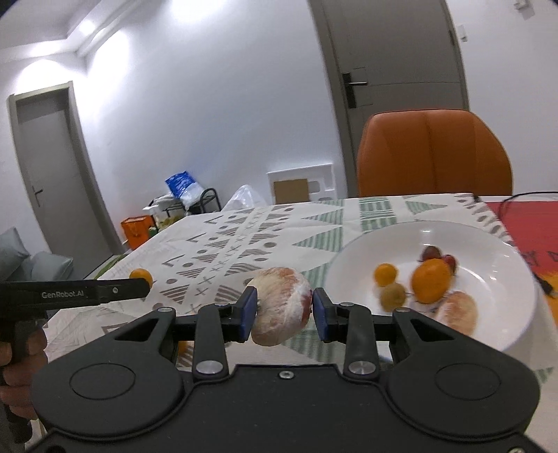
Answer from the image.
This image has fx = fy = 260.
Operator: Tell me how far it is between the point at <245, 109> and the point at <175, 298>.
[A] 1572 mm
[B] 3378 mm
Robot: A
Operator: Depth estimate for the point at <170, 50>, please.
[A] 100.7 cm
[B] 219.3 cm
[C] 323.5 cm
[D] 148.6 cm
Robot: D
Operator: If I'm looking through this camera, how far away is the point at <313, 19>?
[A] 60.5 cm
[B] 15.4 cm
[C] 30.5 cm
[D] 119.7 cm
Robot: D
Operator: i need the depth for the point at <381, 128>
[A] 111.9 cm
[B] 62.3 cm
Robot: B
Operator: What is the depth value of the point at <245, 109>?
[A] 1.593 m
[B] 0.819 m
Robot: A
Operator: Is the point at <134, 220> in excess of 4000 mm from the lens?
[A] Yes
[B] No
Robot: B
